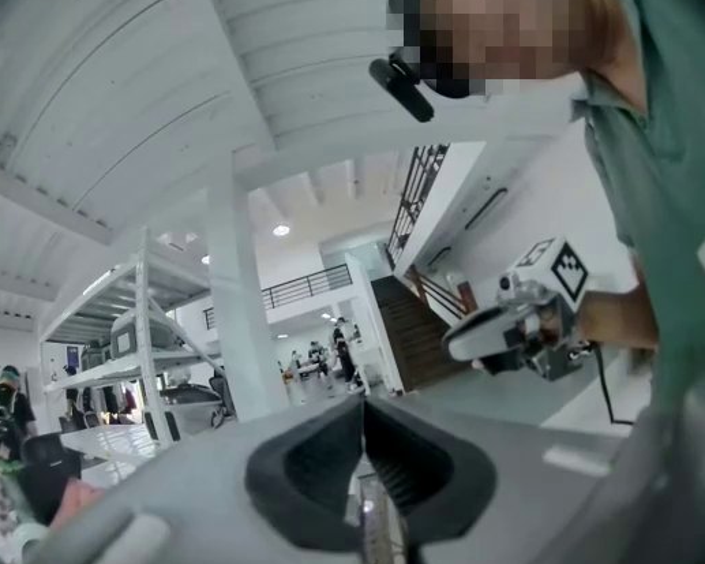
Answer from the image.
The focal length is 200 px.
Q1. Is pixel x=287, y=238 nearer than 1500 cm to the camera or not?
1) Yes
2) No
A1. 1

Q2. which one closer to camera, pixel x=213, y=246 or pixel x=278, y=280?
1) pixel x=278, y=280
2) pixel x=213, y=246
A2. 2

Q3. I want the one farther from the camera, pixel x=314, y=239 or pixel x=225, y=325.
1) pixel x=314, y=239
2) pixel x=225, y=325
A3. 1

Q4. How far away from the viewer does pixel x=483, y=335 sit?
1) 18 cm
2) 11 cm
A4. 1

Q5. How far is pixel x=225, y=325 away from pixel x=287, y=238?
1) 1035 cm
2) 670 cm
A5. 2

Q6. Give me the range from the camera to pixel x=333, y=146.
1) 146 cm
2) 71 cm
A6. 1

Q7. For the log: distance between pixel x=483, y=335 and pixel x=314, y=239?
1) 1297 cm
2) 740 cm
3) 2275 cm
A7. 2

